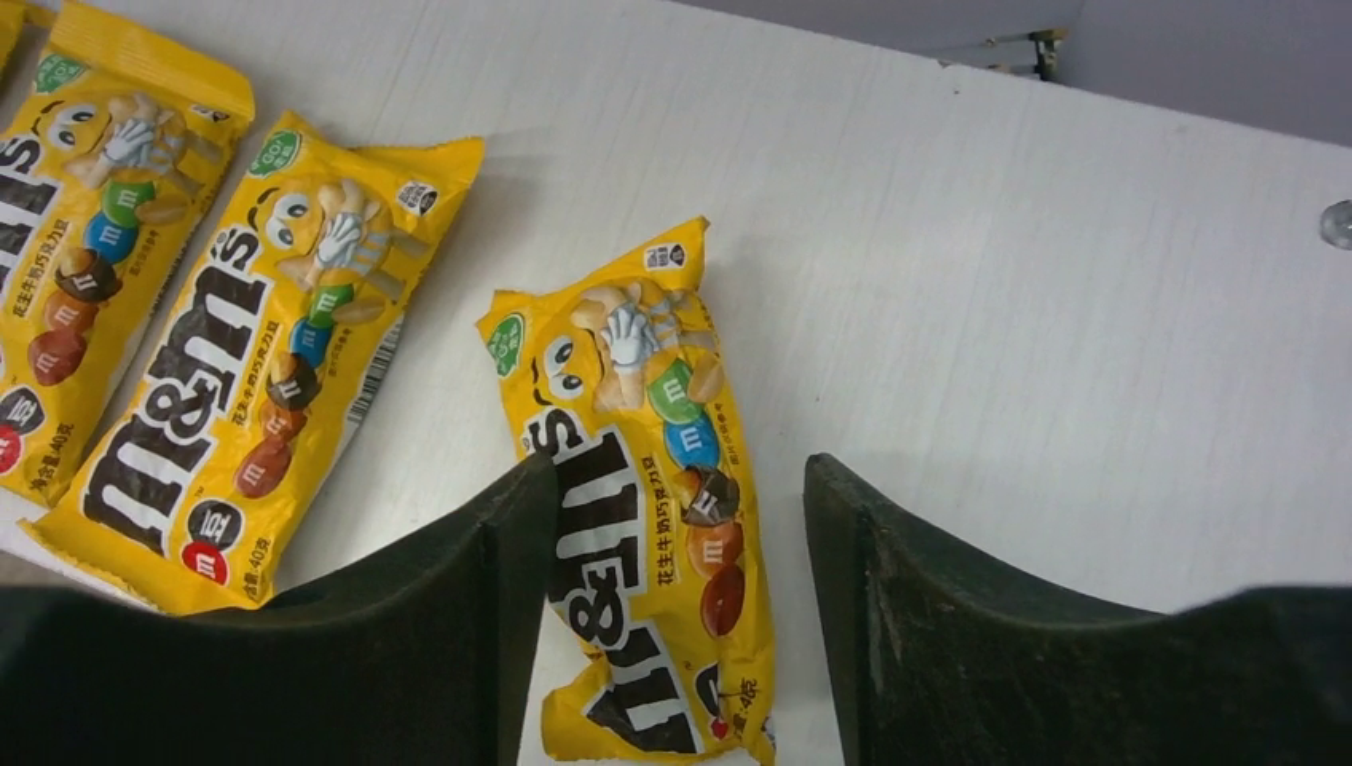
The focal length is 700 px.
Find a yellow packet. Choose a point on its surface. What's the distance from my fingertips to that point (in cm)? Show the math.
Where the fingertips would meet: at (681, 465), depth ≈ 15.0 cm
Yellow packet: at (180, 509), depth ≈ 15.9 cm
Forward = object depth − fingertip depth = 15.9 − 15.0 = 0.9 cm
Right of the fingertips ≈ -11.6 cm
Down from the fingertips ≈ 1.2 cm
Total distance = √(forward² + right² + down²) = √(0.9² + (-11.6)² + 1.2²) = 11.7 cm
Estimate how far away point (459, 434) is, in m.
0.17
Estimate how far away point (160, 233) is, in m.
0.18
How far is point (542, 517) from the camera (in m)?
0.13
